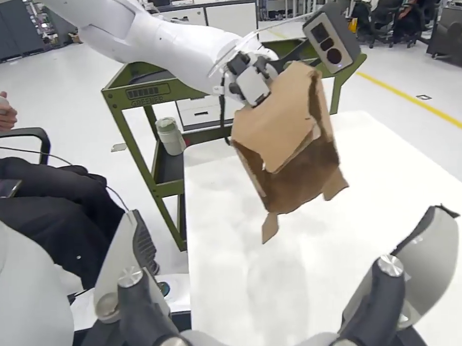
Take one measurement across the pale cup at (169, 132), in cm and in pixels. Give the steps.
Physical span ≈ 15.2 cm
Opposite edges: (164, 118), (177, 155)
Span in pixels = √((177 - 164)² + (155 - 118)²) = 39 px
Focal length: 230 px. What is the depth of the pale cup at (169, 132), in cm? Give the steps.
Depth = focal length × physical span / span in pixels = 230 × 15.2 / 39 = 89.6 cm
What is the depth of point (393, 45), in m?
4.05
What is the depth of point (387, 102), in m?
2.44
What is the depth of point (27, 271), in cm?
24.1
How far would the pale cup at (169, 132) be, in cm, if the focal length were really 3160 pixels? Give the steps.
Depth = focal length × physical span / span in pixels = 3160 × 15.2 / 39 = 1231.6 cm
